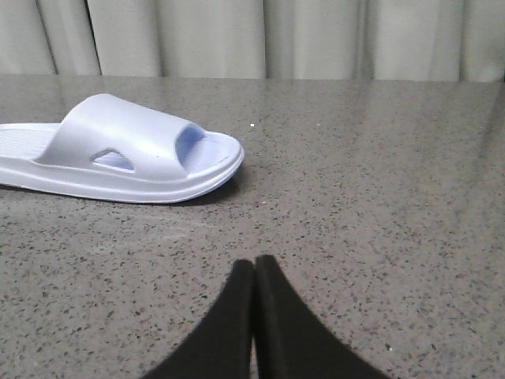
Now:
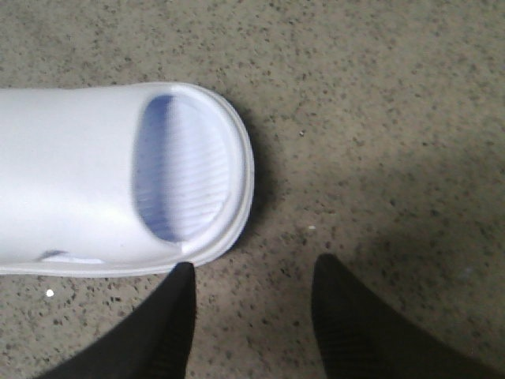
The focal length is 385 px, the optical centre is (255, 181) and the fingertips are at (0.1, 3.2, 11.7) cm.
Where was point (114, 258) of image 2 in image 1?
[145, 166]
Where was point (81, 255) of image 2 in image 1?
[126, 158]
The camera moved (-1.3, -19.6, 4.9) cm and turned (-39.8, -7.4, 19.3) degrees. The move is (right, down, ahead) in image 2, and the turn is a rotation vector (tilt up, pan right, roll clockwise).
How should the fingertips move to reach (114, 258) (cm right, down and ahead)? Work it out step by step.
In image 1: (145, 166)
Lens distortion: small
With the camera's turn undone = (145, 166) rotated by (39.8, 7.4, -19.3) degrees = (123, -106)
Parallax in y = -106 - 258 = -364 px
Pixels from centre = -106 - 181 = -287 px
Depth = (focal length * move down - pixels from centre * move ahead) / parallax = (385 * (-19.6) - (-287) * 4.9) / (-364) = (-7546 - (-1406.3)) / (-364) = -6139.7 / (-364) = 16.9 cm
Right of the camera = (x - centre x) * depth / focal length = (114 - 255) * 16.9 / 385 = -6.2 cm
Down from the camera = (y - centre y) * depth / focal length = (258 - 181) * 16.9 / 385 = 3.4 cm
Offset = (right, down, depth) - fingertips = (-6.2, 3.4, 16.9) - (0.1, 3.2, 11.7) = (-6.3, 0.2, 5.2) cm
Between the fingers? no
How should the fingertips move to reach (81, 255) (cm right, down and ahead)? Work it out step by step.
In image 1: (126, 158)
Lens distortion: small
With the camera's turn undone = (126, 158) rotated by (39.8, 7.4, -19.3) degrees = (97, -108)
Parallax in y = -108 - 255 = -363 px
Pixels from centre = -108 - 181 = -289 px
Depth = (focal length * move down - pixels from centre * move ahead) / parallax = (385 * (-19.6) - (-289) * 4.9) / (-363) = (-7546 - (-1416.1)) / (-363) = -6129.9 / (-363) = 16.9 cm
Right of the camera = (x - centre x) * depth / focal length = (81 - 255) * 16.9 / 385 = -7.6 cm
Down from the camera = (y - centre y) * depth / focal length = (255 - 181) * 16.9 / 385 = 3.2 cm
Offset = (right, down, depth) - fingertips = (-7.6, 3.2, 16.9) - (0.1, 3.2, 11.7) = (-7.7, 0.0, 5.2) cm
Between the fingers? no
